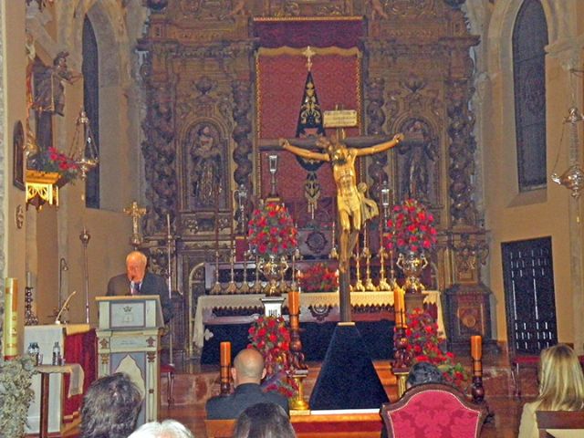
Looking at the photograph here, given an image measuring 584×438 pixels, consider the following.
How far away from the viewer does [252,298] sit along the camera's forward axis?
53.5 feet

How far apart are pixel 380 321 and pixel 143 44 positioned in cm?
711

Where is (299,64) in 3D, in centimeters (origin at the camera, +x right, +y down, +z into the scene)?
(13, -265, 2019)

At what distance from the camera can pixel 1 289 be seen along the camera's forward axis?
10.2 metres

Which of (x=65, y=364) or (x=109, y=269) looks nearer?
(x=65, y=364)

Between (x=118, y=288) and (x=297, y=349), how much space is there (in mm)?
1899

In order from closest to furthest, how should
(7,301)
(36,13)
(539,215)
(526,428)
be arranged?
(526,428)
(7,301)
(36,13)
(539,215)

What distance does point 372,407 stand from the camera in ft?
34.8

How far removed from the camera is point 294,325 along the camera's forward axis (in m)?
11.6

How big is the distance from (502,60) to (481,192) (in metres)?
2.31

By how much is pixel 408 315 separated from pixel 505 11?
8.51m

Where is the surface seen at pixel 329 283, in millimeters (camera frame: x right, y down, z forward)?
(533, 906, 16609)

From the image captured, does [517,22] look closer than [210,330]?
No

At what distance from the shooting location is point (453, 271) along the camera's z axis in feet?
65.0

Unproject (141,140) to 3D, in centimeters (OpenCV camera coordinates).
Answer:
(-259, -136, 2033)

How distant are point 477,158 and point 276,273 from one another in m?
6.25

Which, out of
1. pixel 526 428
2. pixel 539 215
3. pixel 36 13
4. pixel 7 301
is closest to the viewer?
pixel 526 428

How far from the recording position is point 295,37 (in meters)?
20.1

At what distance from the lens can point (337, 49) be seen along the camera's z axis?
20.1 meters

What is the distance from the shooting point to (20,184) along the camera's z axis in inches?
438

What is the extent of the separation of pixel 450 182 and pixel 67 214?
673cm

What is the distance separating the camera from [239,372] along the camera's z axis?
6.68 m

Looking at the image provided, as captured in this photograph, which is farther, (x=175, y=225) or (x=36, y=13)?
(x=175, y=225)
